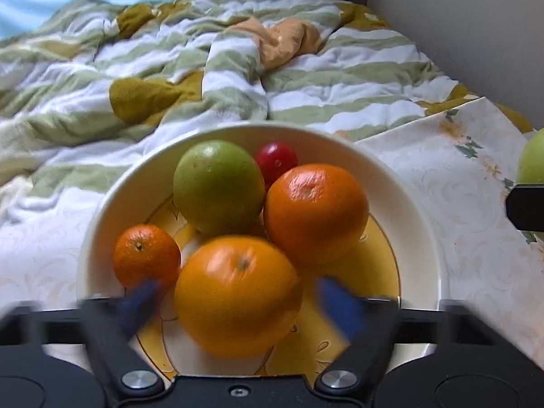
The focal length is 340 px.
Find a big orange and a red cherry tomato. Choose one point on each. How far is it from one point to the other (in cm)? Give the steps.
Big orange: pixel (238, 295), depth ≈ 13.2 cm
Red cherry tomato: pixel (275, 160), depth ≈ 20.0 cm
Gap across the image ≈ 6.7 cm
Depth gap = 20.0 − 13.2 = 6.8 cm
Total distance = √(gap across the image² + depth gap²) = √(6.7² + 6.8²) = 9.5 cm
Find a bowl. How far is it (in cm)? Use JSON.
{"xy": [398, 256], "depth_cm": 18.3}
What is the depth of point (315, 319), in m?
0.169
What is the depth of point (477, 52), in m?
0.671
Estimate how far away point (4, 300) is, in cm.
17.5
